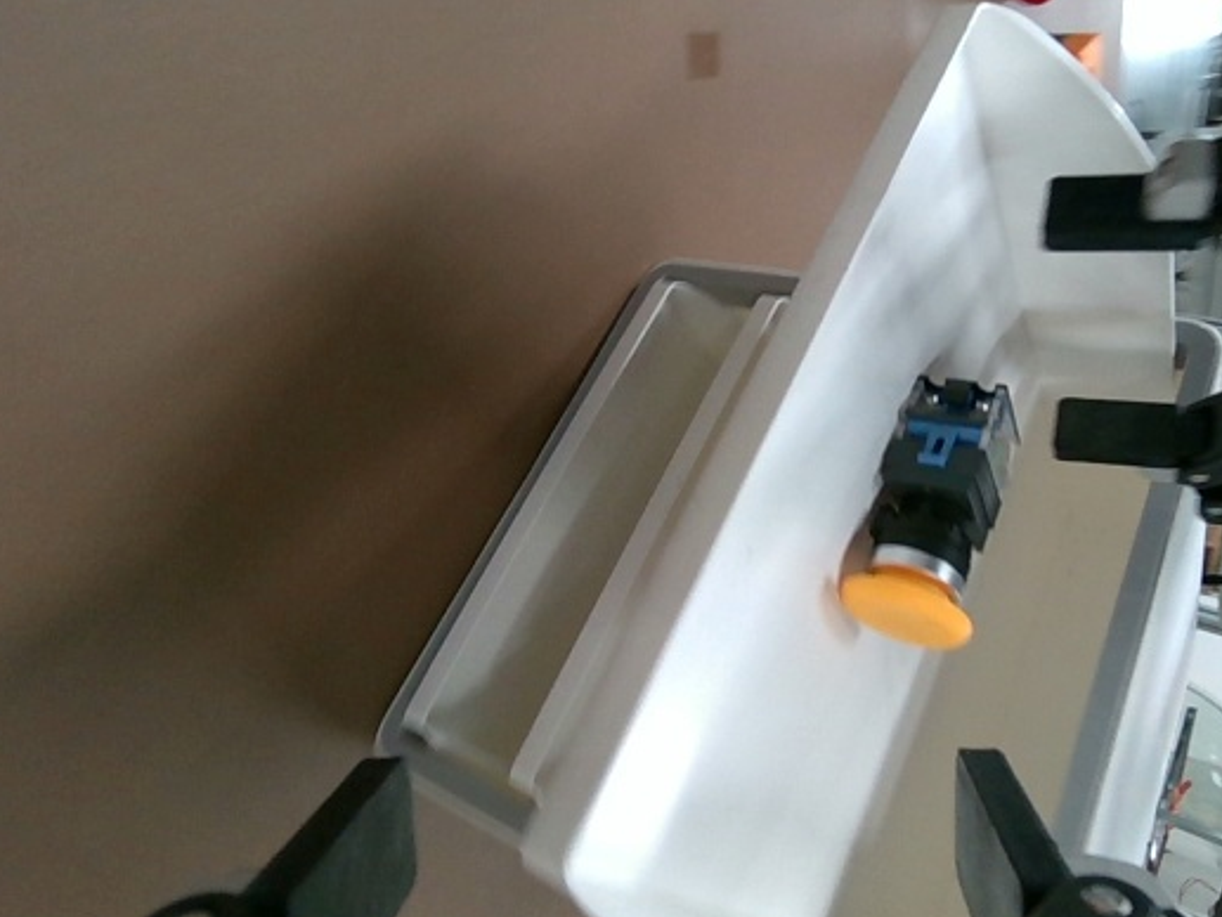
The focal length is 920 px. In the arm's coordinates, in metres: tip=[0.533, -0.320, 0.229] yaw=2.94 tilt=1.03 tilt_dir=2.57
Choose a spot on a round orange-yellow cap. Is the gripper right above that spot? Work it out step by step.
Round orange-yellow cap: pixel (908, 603)
Where the gripper would land: (72, 476)
Offset right in the image ~ 0.112 m
Offset up in the image ~ -0.031 m
Image right, in the arm's axes = (cos(yaw), sin(yaw)) = (cos(2.94), sin(2.94)) = (-0.980, 0.200)
Image up, in the arm's axes = (-sin(yaw), cos(yaw)) = (-0.200, -0.980)
Move = offset right * image right + offset up * image up = 0.112 * (-0.980, 0.200) + (-0.031) * (-0.200, -0.980) = (-0.104, 0.053) m
Target = tip + move = (0.533, -0.320) + (-0.104, 0.053) = (0.429, -0.267) m
Length of the move = sqrt((-0.104)**2 + 0.053**2) = 0.117 m
Lined up (within 0.02 m)? 0.117 >= 0.02, so no
